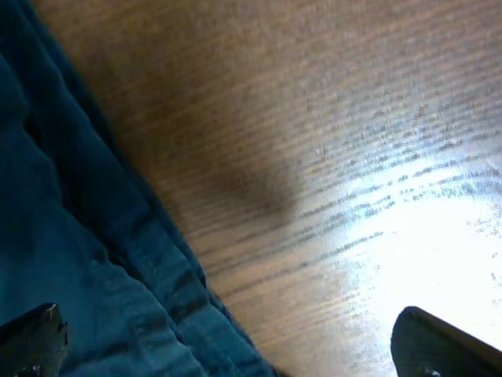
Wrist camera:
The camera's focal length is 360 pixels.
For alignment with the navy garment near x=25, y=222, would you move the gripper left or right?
left
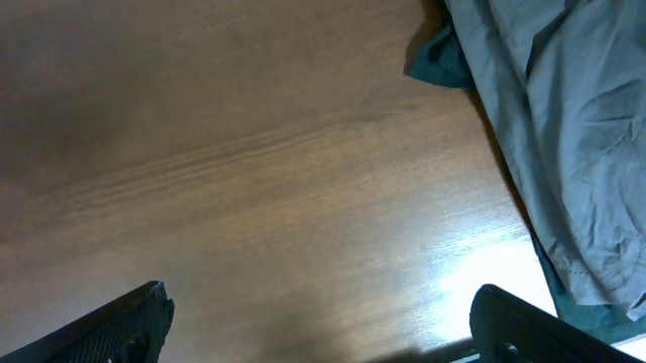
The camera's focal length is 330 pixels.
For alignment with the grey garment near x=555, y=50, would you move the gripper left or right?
right
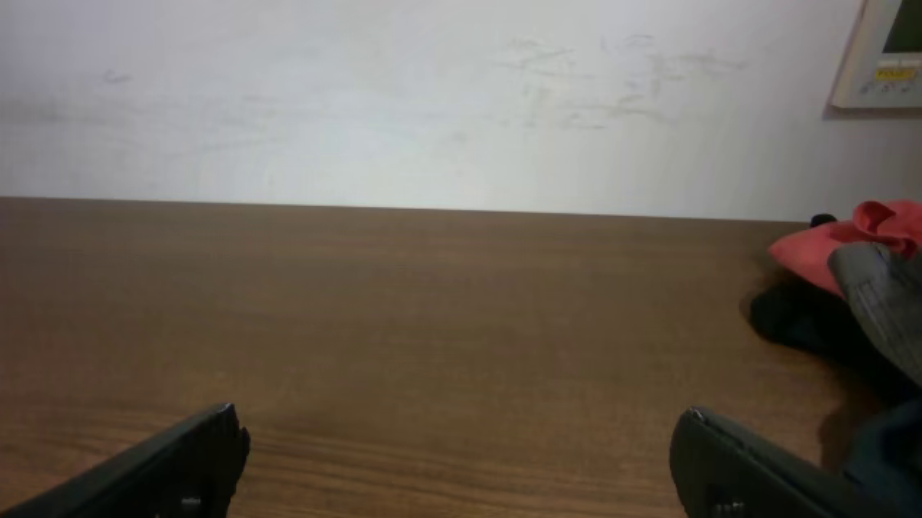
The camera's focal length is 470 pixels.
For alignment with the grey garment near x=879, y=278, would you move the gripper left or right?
right
